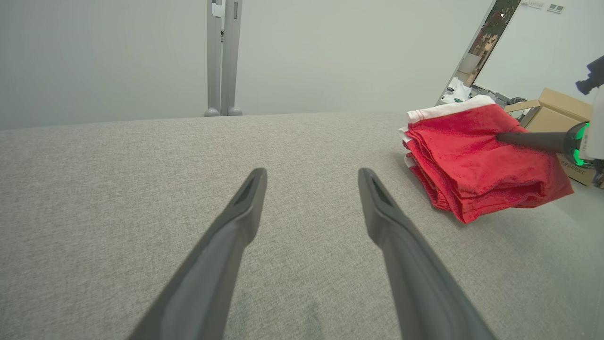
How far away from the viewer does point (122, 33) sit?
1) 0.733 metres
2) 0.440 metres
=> 2
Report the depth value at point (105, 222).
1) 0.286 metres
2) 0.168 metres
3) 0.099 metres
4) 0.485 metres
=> 2
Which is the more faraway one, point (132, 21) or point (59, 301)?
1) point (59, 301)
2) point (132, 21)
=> 2
